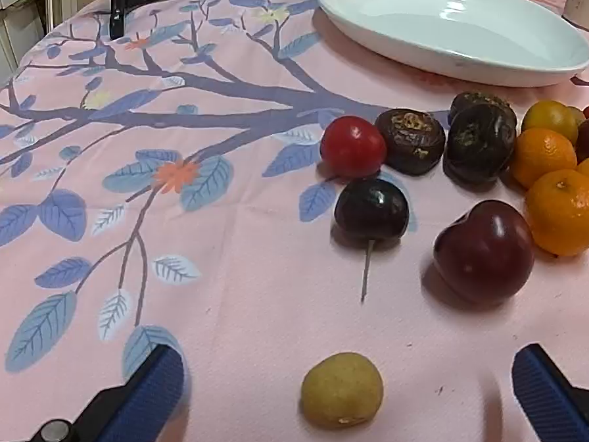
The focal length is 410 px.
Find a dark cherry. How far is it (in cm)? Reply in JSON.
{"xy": [373, 207], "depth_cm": 16.3}
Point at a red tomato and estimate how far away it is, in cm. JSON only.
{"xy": [351, 145], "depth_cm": 18.8}
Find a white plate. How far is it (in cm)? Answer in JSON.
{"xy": [461, 29], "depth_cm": 35.0}
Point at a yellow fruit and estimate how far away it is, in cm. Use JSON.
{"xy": [551, 115], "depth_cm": 21.1}
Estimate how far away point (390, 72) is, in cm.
27.8
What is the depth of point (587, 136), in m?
0.209
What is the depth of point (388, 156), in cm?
20.7
